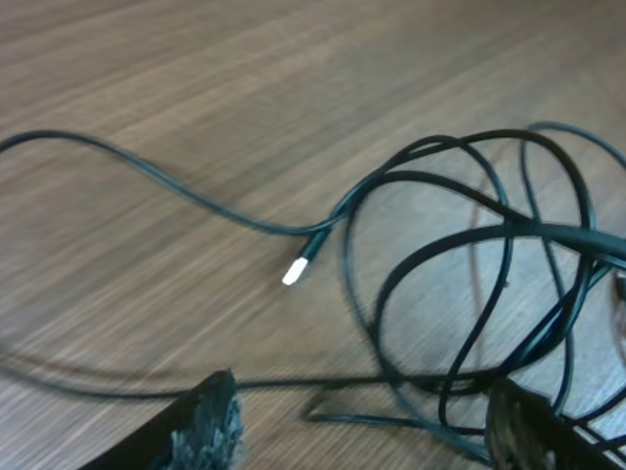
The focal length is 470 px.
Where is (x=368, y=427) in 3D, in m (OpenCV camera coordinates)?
(0.027, 0.091, 0.219)

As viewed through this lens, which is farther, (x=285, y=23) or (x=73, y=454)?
(x=285, y=23)

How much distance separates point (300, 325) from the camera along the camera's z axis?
231 millimetres

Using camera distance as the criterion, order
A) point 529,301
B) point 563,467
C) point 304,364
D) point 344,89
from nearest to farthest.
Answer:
point 563,467 < point 304,364 < point 529,301 < point 344,89

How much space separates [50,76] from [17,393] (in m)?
0.16

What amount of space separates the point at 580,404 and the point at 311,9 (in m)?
0.30

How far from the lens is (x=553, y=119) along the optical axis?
32.9 centimetres

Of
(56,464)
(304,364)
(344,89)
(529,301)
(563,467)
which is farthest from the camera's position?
(344,89)

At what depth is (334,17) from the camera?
0.32 metres

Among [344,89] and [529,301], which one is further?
[344,89]

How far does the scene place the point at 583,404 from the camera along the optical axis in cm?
24.6

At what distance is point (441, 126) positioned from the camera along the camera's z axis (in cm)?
30.1

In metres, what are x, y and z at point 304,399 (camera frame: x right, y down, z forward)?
(-0.003, 0.076, 0.218)

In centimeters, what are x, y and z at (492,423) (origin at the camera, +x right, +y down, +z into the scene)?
(3.6, 3.8, 8.9)

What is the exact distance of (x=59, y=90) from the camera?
25.2 cm

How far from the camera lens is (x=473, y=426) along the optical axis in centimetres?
22.9

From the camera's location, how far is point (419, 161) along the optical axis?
286 mm

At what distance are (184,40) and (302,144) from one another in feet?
0.30

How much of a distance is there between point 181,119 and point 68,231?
0.265ft

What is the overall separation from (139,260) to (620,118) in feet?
1.21

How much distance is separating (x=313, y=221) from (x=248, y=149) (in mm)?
54

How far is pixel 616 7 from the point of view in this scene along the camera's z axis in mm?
411

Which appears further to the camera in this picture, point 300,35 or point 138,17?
point 300,35
